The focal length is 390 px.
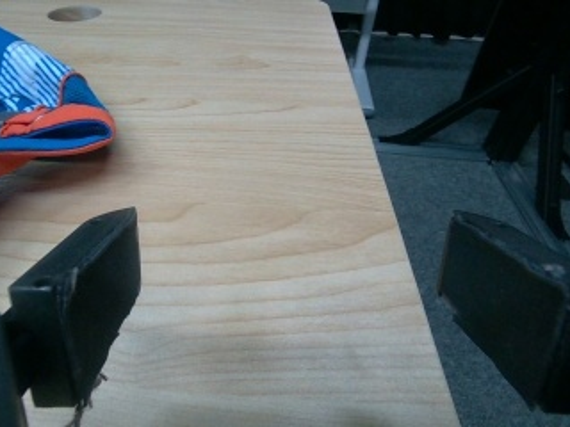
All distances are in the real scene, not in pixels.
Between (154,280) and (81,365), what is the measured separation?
3.20 inches

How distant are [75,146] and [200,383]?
4.49 inches

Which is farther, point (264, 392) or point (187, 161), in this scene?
point (187, 161)

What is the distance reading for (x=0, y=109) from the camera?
0.691 feet

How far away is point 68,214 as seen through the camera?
16.6 cm

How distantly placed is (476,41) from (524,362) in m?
2.405

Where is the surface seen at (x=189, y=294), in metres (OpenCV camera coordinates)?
(-0.036, 0.030, 0.142)

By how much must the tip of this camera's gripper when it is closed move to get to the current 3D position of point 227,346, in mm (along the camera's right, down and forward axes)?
(-18, 38, 16)

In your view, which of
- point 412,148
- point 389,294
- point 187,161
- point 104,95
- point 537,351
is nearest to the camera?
point 537,351

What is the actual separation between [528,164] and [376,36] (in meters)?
1.135

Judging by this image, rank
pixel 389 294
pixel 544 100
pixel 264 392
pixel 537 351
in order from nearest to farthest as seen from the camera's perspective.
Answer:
pixel 537 351, pixel 264 392, pixel 389 294, pixel 544 100

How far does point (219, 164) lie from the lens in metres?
0.201

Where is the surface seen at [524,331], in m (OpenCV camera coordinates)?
(0.043, 0.022, 0.074)

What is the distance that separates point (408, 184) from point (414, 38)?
1263 mm

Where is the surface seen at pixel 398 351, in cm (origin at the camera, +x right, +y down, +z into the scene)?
(3.8, 4.7, 13.5)

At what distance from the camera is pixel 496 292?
0.265ft

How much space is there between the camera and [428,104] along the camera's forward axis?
1552 millimetres

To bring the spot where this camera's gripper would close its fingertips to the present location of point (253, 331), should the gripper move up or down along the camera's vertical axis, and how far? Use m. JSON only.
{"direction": "down", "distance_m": 0.035}

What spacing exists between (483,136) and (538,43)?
35.8 cm

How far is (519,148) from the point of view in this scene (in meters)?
1.255

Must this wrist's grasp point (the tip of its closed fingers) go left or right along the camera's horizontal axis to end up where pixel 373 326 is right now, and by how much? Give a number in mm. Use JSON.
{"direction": "right", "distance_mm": 32}

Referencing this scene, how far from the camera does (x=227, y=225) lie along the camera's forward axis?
0.559ft

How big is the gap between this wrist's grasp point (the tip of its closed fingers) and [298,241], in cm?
5.5

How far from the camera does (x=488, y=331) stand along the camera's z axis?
83 mm

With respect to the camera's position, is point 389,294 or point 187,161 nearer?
point 389,294

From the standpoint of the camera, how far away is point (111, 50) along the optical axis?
0.297m

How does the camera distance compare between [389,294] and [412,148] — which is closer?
[389,294]
